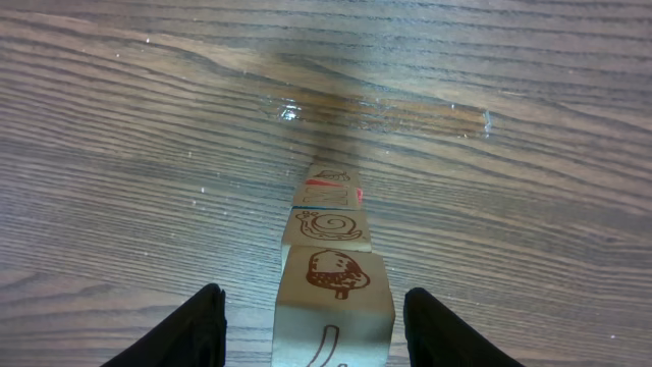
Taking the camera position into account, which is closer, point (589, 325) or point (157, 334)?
point (157, 334)

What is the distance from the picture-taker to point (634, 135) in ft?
0.605

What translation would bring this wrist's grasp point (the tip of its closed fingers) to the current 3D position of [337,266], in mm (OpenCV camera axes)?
(5, -10, 4)

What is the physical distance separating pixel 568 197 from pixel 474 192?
0.057m

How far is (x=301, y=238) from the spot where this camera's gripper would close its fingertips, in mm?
25

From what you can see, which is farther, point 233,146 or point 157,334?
point 233,146

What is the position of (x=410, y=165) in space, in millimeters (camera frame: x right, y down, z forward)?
(51, -10, 194)

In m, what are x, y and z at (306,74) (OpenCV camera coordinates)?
(-0.009, -0.059, 0.182)

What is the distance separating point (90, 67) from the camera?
185mm

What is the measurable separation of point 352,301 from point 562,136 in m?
0.173

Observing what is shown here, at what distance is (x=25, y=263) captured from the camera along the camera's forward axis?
0.223m

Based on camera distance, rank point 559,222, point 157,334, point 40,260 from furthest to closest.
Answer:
point 40,260
point 559,222
point 157,334

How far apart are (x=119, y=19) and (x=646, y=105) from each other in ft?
0.955

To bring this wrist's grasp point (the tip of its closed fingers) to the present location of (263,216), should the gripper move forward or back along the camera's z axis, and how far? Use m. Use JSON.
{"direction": "forward", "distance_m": 0.112}

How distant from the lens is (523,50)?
17.4 centimetres

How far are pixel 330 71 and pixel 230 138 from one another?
0.226 feet

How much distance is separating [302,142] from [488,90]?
107 millimetres

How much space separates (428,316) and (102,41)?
0.210 meters

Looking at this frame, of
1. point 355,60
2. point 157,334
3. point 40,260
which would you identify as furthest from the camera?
point 40,260

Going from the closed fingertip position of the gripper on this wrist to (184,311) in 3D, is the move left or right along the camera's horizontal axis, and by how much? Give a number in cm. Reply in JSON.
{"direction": "left", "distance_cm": 3.1}

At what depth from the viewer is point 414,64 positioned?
178 millimetres

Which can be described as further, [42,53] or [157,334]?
[42,53]

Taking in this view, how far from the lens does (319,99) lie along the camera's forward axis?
0.609 feet

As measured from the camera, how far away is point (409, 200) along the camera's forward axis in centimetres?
20.0

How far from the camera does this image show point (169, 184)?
20.3 cm

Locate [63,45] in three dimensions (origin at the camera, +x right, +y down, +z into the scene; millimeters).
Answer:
(-144, -76, 182)

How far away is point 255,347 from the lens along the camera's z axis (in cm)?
23.6
